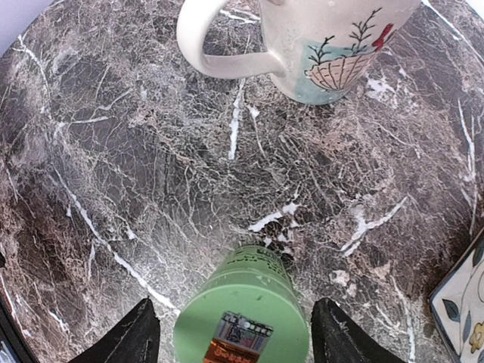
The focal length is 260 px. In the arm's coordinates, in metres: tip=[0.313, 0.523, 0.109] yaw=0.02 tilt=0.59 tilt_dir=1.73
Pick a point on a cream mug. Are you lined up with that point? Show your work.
Cream mug: at (321, 43)
Where the gripper would land: (235, 313)
Gap right in the image ≈ 0.042 m
Gap up in the image ≈ 0.118 m
Image right, in the arm's axes = (cos(yaw), sin(yaw)) = (cos(0.02), sin(0.02)) = (1.000, 0.020)
Image up, in the arm's axes = (-sin(yaw), cos(yaw)) = (-0.020, 1.000)
Move = gap right · image right + gap up · image up = 0.042 · (1.000, 0.020) + 0.118 · (-0.020, 1.000) = (0.040, 0.119) m
New position = tip + move = (0.313, 0.523) + (0.040, 0.119) = (0.353, 0.642) m
Distance to move = √(0.040² + 0.119²) = 0.126 m
Lined up (within 0.02 m)? 0.126 ≥ 0.02, so no
